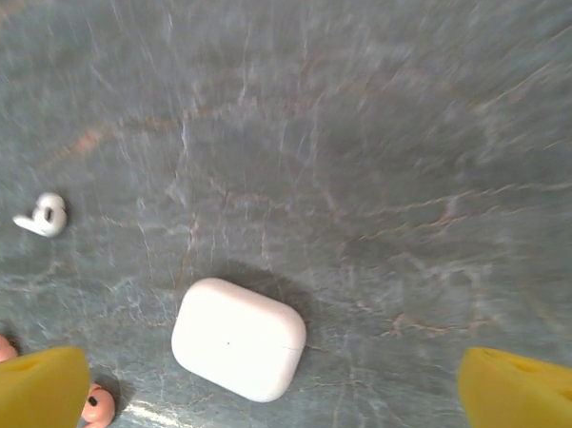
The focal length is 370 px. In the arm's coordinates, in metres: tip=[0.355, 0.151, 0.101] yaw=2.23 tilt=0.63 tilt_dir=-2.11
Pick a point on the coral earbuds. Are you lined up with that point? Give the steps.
Coral earbuds: at (94, 411)
Where the gripper would land if lowered vertically: (317, 321)
Error right in the picture ≈ -0.110 m
Error up in the picture ≈ -0.047 m
Picture right, in the arm's axes = (cos(yaw), sin(yaw)) = (cos(2.23), sin(2.23)) = (-0.612, 0.790)
Picture up, in the arm's axes = (-sin(yaw), cos(yaw)) = (-0.790, -0.612)
Move = error right × picture right + error up × picture up = -0.110 × (-0.612, 0.790) + (-0.047) × (-0.790, -0.612) = (0.104, -0.058) m
New position = tip + move = (0.355, 0.151) + (0.104, -0.058) = (0.459, 0.093) m
Length of the move = √(0.104² + (-0.058)²) = 0.119 m
Lined up (within 0.02 m)? 0.119 ≥ 0.02, so no
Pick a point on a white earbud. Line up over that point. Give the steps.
White earbud: at (44, 216)
Where the gripper would land if lowered vertically: (317, 321)
Error right in the picture ≈ -0.146 m
Error up in the picture ≈ 0.052 m
Picture right, in the arm's axes = (cos(yaw), sin(yaw)) = (cos(2.23), sin(2.23)) = (-0.612, 0.790)
Picture up, in the arm's axes = (-sin(yaw), cos(yaw)) = (-0.790, -0.612)
Move = error right × picture right + error up × picture up = -0.146 × (-0.612, 0.790) + 0.052 × (-0.790, -0.612) = (0.048, -0.147) m
New position = tip + move = (0.355, 0.151) + (0.048, -0.147) = (0.403, 0.004) m
Length of the move = √(0.048² + (-0.147)²) = 0.155 m
Lined up before the move (within 0.02 m)? 0.155 ≥ 0.02, so no
